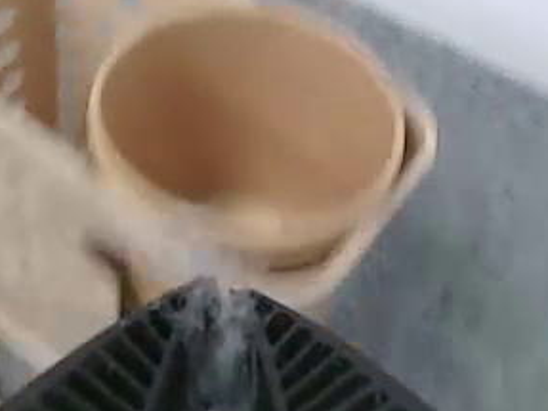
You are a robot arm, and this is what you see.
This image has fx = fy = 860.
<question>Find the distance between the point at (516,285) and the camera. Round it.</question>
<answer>42 cm</answer>
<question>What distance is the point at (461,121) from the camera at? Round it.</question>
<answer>48 cm</answer>
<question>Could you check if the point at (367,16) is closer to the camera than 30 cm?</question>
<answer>Nope</answer>
